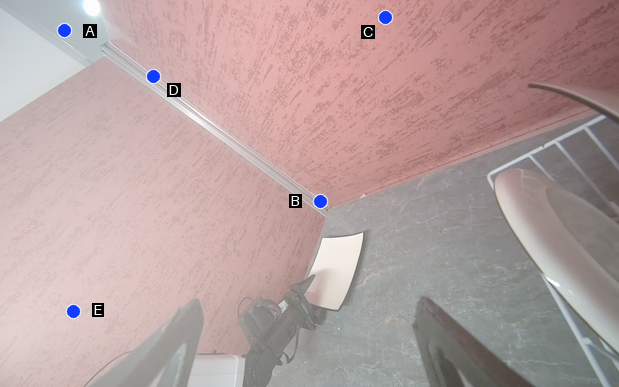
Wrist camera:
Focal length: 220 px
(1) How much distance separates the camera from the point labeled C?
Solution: 373 millimetres
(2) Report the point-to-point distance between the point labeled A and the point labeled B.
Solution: 992 millimetres
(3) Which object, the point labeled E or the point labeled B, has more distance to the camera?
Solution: the point labeled B
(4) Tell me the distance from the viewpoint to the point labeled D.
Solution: 742 millimetres
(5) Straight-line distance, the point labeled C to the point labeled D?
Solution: 757 millimetres
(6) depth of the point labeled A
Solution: 660 millimetres
